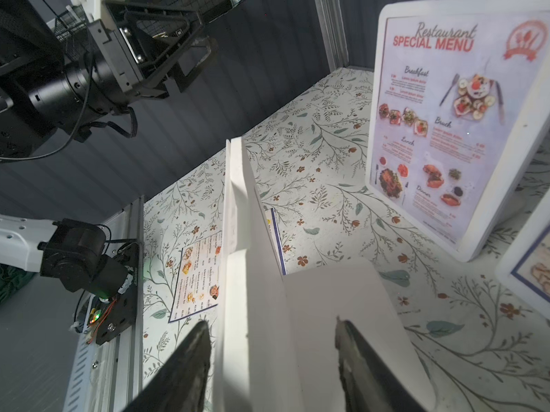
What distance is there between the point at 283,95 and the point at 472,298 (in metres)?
0.659

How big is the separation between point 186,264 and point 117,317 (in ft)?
0.437

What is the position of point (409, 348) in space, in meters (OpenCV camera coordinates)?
(0.130, 0.129, 0.225)

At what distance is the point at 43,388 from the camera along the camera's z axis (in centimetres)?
38.6

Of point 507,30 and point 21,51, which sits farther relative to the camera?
point 21,51

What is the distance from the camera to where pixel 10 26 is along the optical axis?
8.36 inches

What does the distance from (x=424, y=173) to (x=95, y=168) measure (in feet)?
2.366

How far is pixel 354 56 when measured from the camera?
690 mm

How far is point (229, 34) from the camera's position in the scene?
1.906ft

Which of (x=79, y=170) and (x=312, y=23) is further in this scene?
(x=312, y=23)

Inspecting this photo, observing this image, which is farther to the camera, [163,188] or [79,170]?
[163,188]

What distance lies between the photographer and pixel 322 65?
2.384ft

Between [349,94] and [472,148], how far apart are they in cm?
42.7

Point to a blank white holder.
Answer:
(253, 250)

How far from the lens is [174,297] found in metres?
0.393

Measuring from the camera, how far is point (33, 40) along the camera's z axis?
223 mm

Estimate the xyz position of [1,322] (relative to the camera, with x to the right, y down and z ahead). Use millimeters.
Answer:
(-660, 264, 568)

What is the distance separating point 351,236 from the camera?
1.077ft
